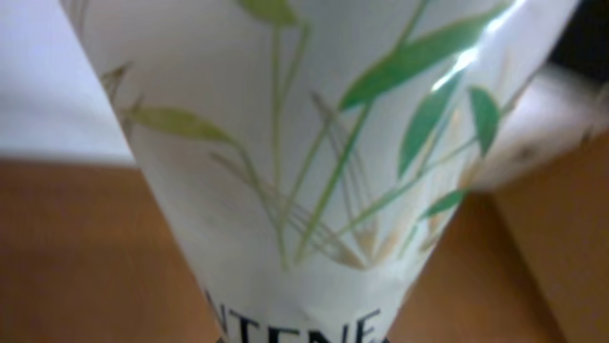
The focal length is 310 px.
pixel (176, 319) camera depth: 479mm
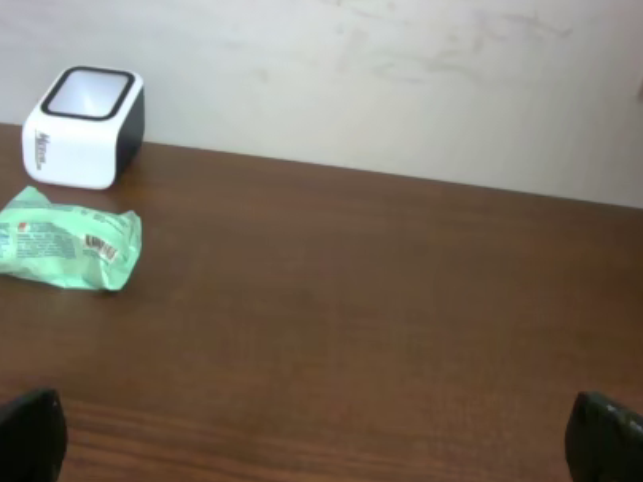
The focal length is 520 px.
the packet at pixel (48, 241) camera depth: 350mm
